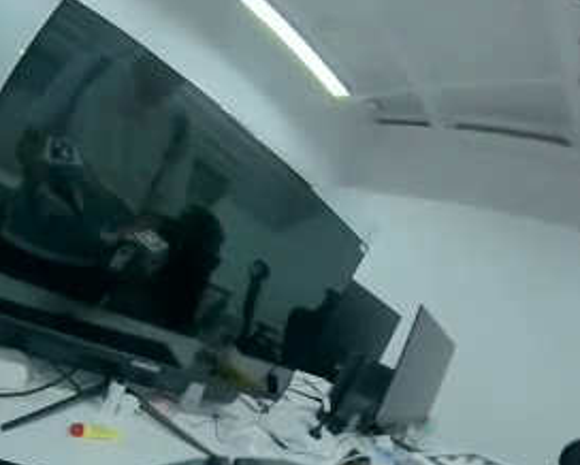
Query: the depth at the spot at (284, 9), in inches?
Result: Its depth is about 119.5 inches.
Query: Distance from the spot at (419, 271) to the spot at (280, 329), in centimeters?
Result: About 266.6 centimeters.
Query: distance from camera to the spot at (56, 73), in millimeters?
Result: The camera is 277 millimeters from the spot at (56, 73).
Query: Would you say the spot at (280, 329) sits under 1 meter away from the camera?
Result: Yes.
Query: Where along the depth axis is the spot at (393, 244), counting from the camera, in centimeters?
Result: 323.0 centimeters or so.
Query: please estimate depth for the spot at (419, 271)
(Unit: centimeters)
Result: Depth: 293.2 centimeters.
